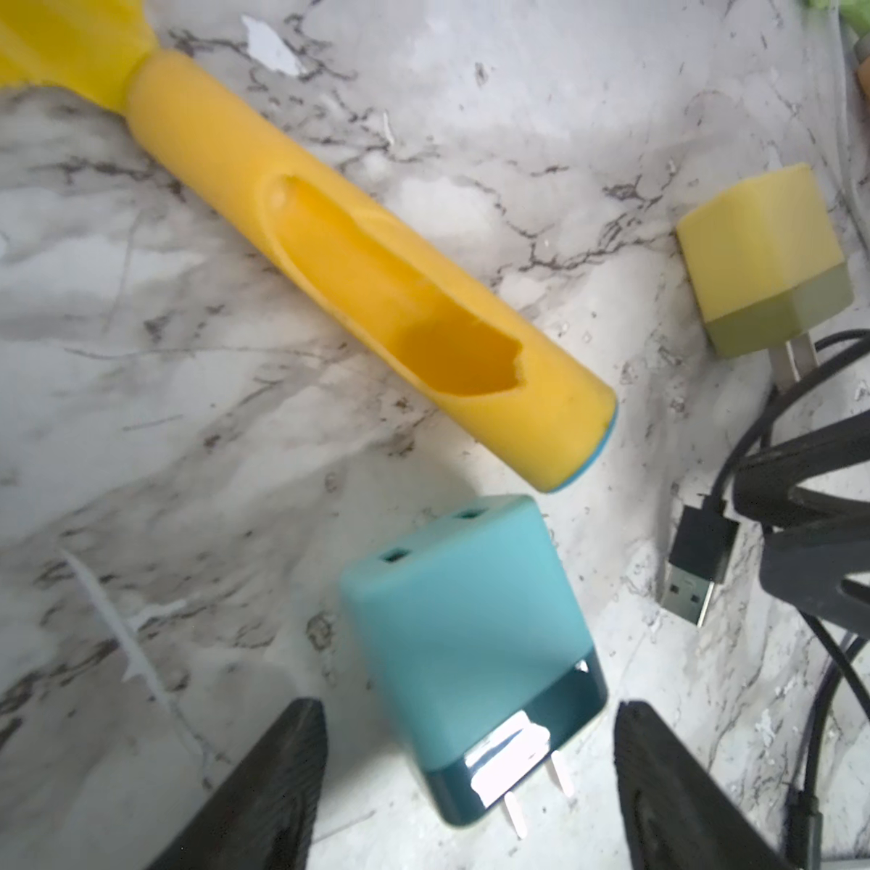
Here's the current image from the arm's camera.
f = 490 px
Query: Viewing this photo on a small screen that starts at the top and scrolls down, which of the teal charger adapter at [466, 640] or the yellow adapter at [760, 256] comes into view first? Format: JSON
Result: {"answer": "the yellow adapter"}
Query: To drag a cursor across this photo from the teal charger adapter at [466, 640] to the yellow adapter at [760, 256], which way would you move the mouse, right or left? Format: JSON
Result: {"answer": "right"}
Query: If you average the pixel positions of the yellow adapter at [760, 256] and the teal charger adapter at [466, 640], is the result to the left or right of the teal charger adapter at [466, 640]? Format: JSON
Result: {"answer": "right"}
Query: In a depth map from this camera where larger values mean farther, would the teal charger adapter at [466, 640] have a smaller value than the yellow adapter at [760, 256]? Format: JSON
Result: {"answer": "yes"}
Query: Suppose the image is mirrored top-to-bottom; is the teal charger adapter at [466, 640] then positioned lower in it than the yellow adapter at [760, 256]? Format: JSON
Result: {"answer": "no"}
